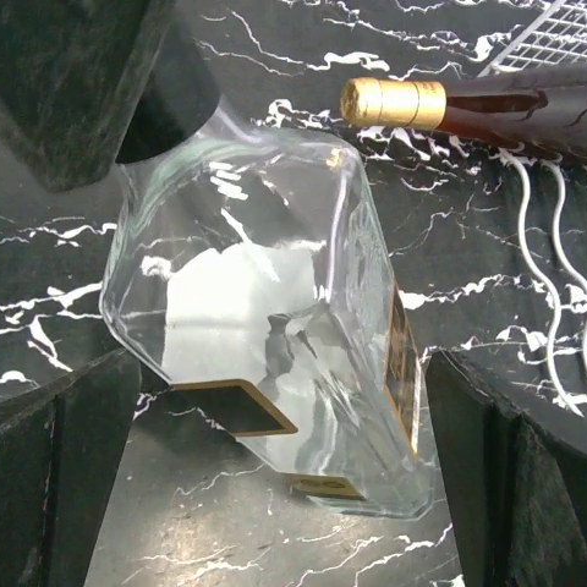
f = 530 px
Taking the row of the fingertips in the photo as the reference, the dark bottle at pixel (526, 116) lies above it.
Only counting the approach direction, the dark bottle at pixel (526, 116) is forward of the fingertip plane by 24 cm.
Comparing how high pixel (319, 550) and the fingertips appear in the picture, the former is lower.
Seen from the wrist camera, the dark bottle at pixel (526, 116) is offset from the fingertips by 16 cm to the right.
